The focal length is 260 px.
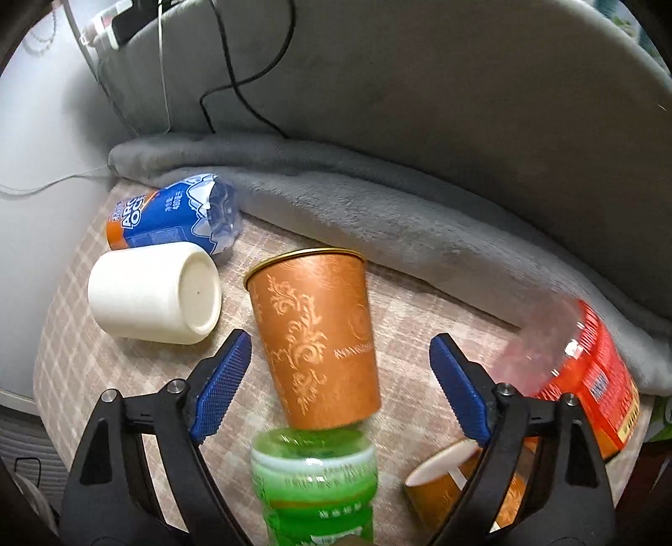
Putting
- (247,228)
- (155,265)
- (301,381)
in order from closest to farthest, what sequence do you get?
(301,381) → (155,265) → (247,228)

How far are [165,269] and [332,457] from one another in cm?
13.2

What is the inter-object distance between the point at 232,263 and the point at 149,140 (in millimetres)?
227

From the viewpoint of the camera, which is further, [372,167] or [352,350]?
[372,167]

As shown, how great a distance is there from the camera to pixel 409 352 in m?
0.159

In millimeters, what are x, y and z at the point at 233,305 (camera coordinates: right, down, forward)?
(-79, 31, 186)

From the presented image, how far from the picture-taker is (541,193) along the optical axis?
0.385 ft

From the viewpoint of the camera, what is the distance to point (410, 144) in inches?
5.72

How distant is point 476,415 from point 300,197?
0.158 metres

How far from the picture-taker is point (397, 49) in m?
0.093

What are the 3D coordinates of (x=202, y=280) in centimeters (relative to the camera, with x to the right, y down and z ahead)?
(-9.1, 1.0, 15.8)

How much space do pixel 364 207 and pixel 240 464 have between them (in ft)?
0.644

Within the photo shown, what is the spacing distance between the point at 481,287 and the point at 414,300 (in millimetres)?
48

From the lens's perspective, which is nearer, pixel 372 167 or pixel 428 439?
pixel 428 439

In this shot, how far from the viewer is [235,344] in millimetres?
96

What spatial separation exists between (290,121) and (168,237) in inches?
4.94

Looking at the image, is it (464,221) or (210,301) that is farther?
(210,301)

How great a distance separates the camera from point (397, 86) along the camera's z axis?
0.372 feet

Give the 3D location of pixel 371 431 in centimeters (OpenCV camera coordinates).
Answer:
(2.2, 10.4, 13.7)

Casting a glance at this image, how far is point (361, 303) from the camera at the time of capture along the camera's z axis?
0.417 feet

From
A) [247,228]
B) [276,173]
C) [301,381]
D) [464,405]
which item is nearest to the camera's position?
[464,405]

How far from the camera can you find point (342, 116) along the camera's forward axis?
0.149 meters

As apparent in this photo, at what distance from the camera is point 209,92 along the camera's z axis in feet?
0.559
